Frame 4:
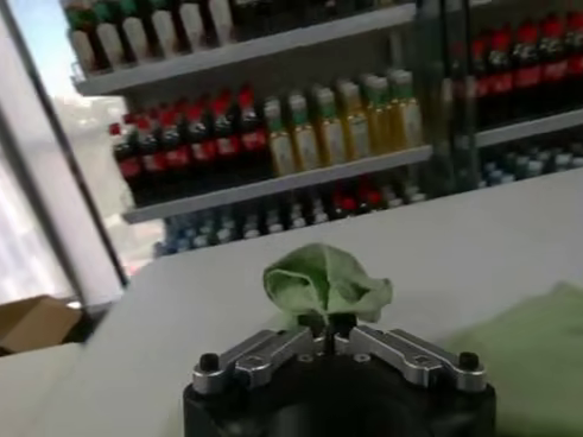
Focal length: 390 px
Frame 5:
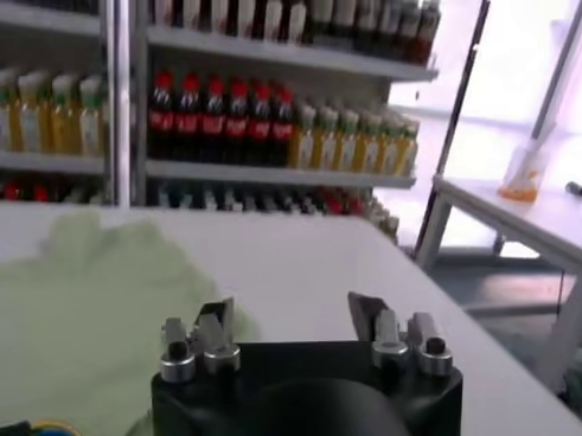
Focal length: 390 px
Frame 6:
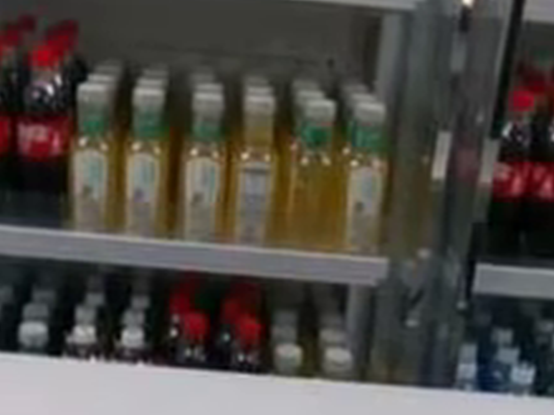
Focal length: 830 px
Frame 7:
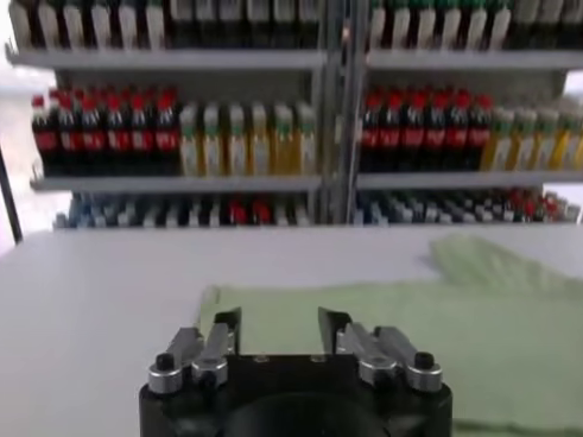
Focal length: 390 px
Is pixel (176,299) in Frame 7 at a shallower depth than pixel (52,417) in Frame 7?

No.

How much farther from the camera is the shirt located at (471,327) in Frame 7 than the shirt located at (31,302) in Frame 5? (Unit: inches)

4.2 inches.

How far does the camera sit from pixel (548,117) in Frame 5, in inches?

83.2 inches.

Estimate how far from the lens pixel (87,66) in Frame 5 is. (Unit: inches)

50.6 inches.

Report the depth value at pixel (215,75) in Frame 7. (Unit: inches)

54.9 inches.

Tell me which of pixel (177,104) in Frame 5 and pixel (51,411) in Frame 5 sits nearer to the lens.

Pixel (51,411) in Frame 5.

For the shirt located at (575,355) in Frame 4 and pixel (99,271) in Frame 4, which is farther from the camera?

Pixel (99,271) in Frame 4.

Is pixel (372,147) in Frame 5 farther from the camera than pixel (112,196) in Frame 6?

Yes.

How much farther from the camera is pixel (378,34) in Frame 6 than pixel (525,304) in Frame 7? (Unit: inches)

34.1 inches.

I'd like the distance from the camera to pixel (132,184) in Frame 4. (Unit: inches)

44.2 inches.

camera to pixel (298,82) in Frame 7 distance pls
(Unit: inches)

57.3 inches.

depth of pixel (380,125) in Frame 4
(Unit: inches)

42.5 inches.

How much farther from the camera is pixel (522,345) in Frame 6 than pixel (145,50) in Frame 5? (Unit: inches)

12.5 inches.

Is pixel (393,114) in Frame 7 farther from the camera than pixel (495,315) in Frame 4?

Yes.

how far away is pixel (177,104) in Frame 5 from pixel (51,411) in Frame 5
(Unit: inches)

38.1 inches.

